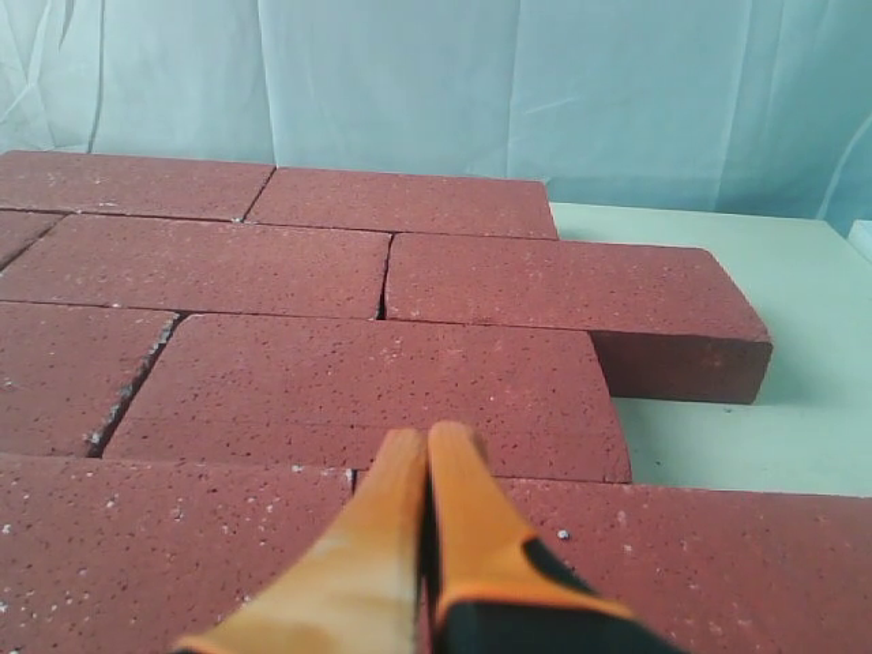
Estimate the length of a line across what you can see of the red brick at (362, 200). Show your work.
Physical span: about 23.4 cm
Endpoints: (261, 195), (550, 210)
Span in the image = sqrt((550 - 261)^2 + (210 - 195)^2) = 289 px
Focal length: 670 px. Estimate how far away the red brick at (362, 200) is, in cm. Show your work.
Depth = focal length * physical span / span in the image = 670 * 23.4 / 289 = 54.2 cm
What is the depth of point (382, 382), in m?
0.351
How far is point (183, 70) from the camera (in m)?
0.683
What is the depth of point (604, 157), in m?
0.697
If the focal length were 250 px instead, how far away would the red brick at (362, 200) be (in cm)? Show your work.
Depth = focal length * physical span / span in the image = 250 * 23.4 / 289 = 20.2 cm
